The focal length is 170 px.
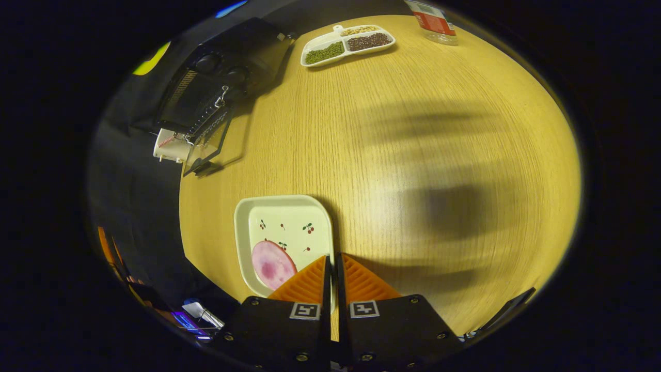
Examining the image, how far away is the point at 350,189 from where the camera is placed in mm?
147

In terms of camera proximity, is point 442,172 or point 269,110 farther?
point 269,110

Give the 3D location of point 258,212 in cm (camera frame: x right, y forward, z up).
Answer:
(-9.4, 19.4, -3.3)

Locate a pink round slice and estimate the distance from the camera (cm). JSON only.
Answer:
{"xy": [272, 265], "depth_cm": 17.5}

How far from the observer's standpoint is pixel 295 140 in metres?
0.183

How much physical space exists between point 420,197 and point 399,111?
0.091 metres

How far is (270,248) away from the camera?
0.178 meters

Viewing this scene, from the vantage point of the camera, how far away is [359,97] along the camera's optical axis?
0.150 meters

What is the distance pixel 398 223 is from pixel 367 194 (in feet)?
0.125

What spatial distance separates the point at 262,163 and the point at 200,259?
1.418 feet

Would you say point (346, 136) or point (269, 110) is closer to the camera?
point (346, 136)

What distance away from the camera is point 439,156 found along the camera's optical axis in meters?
0.114

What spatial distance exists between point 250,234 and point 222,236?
4.45 inches

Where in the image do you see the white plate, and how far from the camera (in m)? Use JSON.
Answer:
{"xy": [284, 227], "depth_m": 0.174}

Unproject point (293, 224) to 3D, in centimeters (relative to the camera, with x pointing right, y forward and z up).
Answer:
(-4.1, 16.9, -4.2)

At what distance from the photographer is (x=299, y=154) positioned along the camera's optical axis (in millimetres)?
177

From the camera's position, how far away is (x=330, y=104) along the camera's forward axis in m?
0.166

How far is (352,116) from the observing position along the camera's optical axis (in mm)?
152

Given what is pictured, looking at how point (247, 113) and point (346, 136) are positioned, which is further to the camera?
point (247, 113)
